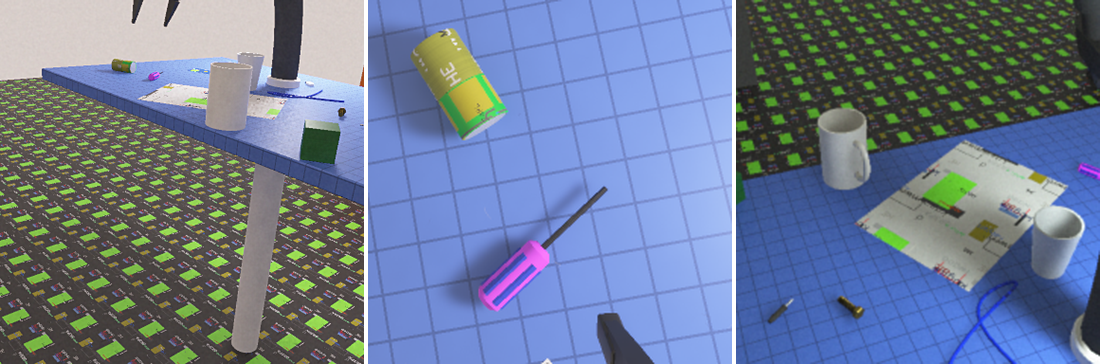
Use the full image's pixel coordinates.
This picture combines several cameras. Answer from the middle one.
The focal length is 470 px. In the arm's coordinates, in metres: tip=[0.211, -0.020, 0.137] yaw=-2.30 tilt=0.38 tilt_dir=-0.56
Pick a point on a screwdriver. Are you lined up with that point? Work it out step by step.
Screwdriver: pixel (524, 265)
Spot straight below the gripper: (490, 253)
Gap right in the image: about 0.020 m
Gap up in the image: about -0.005 m
Image right, in the arm's axes = (cos(yaw), sin(yaw)) = (cos(-2.30), sin(-2.30)) = (-0.666, -0.746)
Image up, in the arm's axes = (-sin(yaw), cos(yaw)) = (0.746, -0.666)
Move = gap right * image right + gap up * image up = 0.020 * (-0.666, -0.746) + (-0.005) * (0.746, -0.666) = (-0.017, -0.012) m
New position = tip + move = (0.211, -0.020) + (-0.017, -0.012) = (0.194, -0.032) m
Length of the move = sqrt((-0.017)^2 + (-0.012)^2) = 0.021 m
Lined up (within 0.02 m)? 0.021 >= 0.02, so no
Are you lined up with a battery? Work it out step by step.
Battery: pixel (457, 82)
Spot straight below the gripper: (490, 253)
Gap right in the image: about -0.016 m
Gap up in the image: about 0.101 m
Image right, in the arm's axes = (cos(yaw), sin(yaw)) = (cos(-2.30), sin(-2.30)) = (-0.666, -0.746)
Image up, in the arm's axes = (-sin(yaw), cos(yaw)) = (0.746, -0.666)
Move = gap right * image right + gap up * image up = -0.016 * (-0.666, -0.746) + 0.101 * (0.746, -0.666) = (0.086, -0.055) m
New position = tip + move = (0.211, -0.020) + (0.086, -0.055) = (0.297, -0.075) m
Length of the move = sqrt(0.086^2 + (-0.055)^2) = 0.102 m
Lined up (within 0.02 m)? 0.102 >= 0.02, so no
